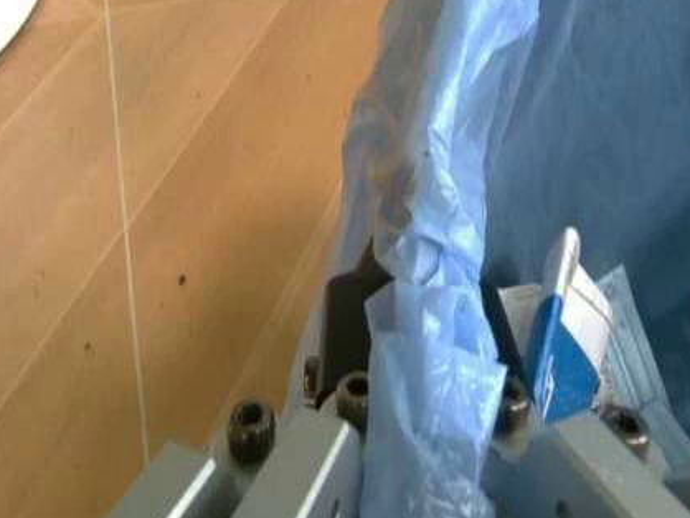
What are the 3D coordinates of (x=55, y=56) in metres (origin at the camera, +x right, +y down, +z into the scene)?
(-0.284, -0.149, 0.529)

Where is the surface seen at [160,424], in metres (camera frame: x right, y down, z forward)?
(-0.141, 0.096, 0.413)

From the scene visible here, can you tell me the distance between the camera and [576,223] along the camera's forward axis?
215 mm

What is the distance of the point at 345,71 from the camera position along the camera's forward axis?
55.9 centimetres

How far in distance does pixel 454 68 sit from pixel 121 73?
0.521 meters

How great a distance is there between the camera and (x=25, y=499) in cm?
38.5

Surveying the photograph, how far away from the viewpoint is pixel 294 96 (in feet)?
1.777

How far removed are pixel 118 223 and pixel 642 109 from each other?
1.364ft

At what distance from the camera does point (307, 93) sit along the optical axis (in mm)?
545

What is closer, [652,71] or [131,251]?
[652,71]

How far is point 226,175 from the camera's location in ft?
1.639

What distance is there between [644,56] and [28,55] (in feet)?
1.797

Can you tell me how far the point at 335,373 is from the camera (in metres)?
0.109

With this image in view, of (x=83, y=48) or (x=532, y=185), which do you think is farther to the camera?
(x=83, y=48)

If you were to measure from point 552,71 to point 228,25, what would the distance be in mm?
455

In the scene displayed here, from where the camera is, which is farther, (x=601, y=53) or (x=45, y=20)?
(x=45, y=20)

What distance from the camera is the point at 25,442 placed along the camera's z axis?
0.398m

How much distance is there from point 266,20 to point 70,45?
0.196m

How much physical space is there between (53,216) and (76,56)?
139 mm

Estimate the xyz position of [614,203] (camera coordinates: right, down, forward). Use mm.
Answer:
(107, -16, 209)

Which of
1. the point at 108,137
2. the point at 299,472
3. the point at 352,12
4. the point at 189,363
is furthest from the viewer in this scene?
the point at 352,12

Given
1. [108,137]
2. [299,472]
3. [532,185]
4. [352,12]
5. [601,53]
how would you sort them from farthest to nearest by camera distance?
[352,12] > [108,137] > [532,185] > [601,53] > [299,472]

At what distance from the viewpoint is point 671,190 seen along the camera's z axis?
202 millimetres
